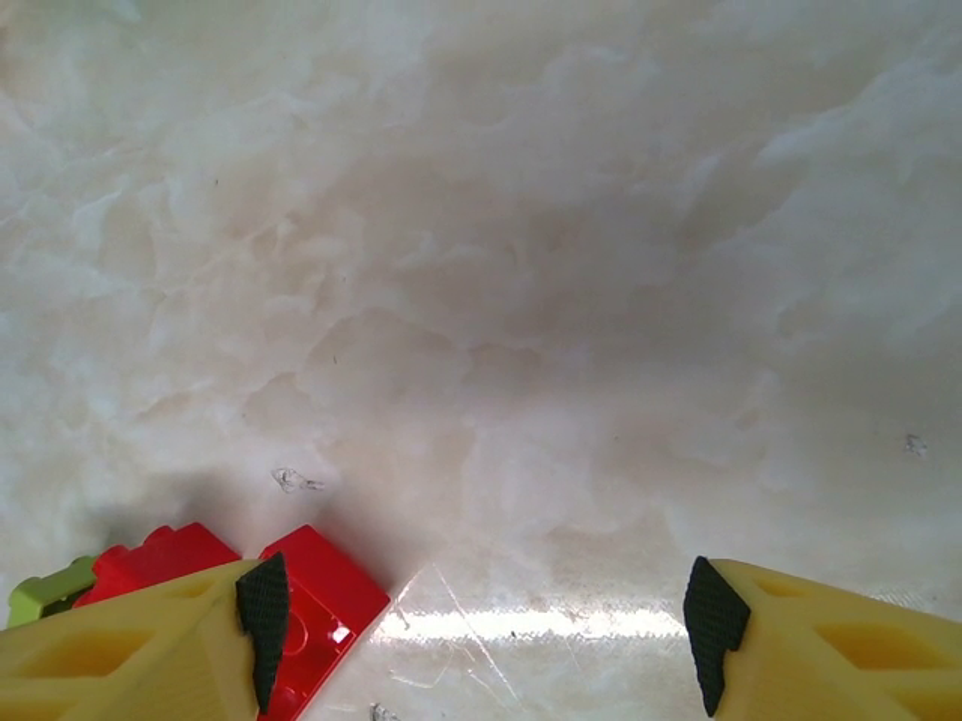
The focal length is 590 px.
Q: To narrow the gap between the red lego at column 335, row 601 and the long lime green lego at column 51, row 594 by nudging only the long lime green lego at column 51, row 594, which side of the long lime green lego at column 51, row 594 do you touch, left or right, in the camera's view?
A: left
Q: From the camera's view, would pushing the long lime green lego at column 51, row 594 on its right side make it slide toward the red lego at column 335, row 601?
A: no
